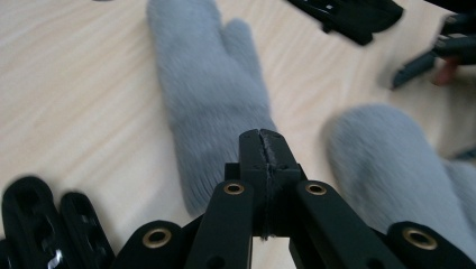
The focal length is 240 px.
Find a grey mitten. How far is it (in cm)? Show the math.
Pixel: (210, 79)
Edge pixels: (167, 108), (265, 88)
Size in the image = √((265 − 167)² + (108 − 88)²) = 100 px
Real size ≈ 7.9 cm
Distance = focal length × real size ÷ size in the image = 240 × 7.9 ÷ 100 = 19.0 cm
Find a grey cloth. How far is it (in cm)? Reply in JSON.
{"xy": [399, 185], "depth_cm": 15.4}
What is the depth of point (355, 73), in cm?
25.0
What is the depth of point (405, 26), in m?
0.296
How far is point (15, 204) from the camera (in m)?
0.144
